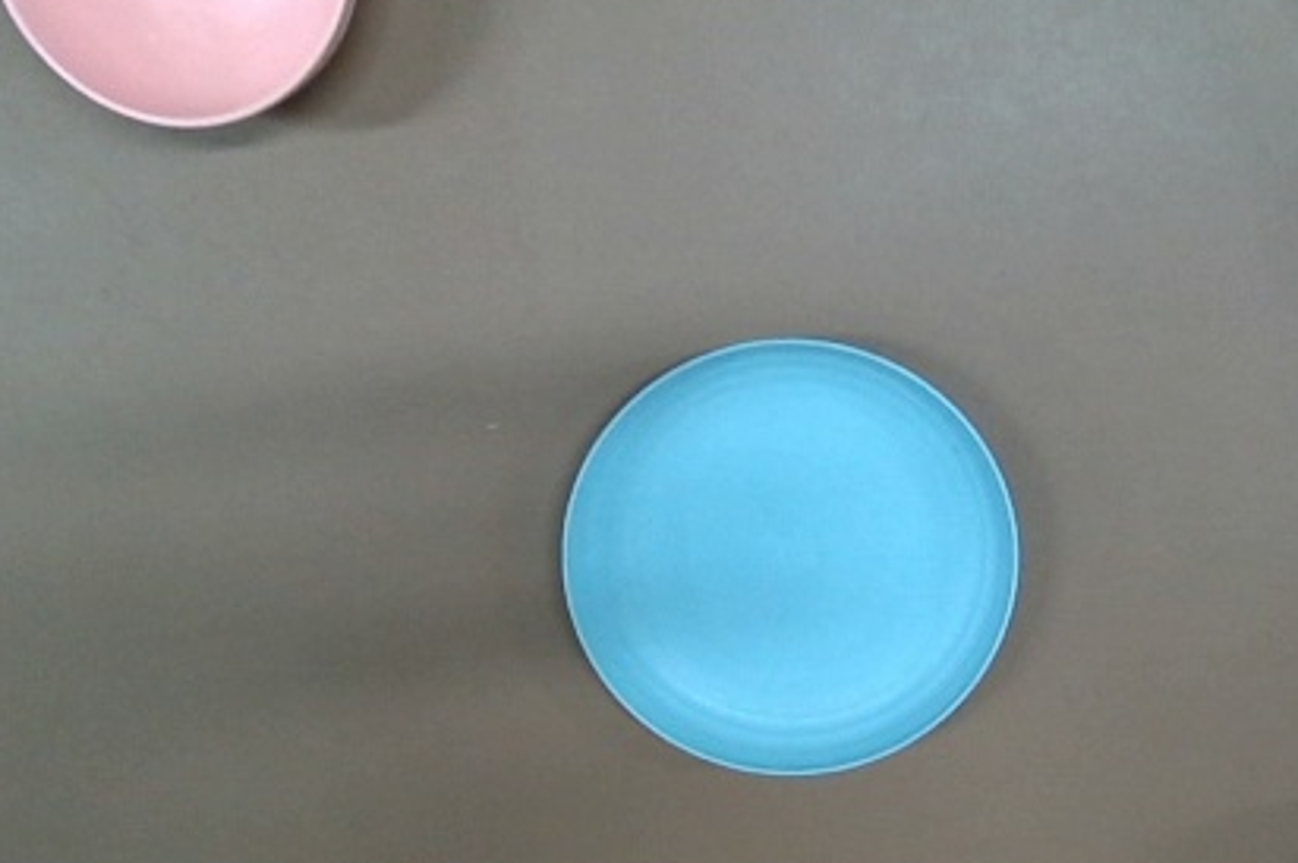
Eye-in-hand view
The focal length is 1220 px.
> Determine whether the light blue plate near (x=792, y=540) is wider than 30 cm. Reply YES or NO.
NO.
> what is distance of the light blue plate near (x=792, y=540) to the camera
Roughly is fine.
Around 55 cm.
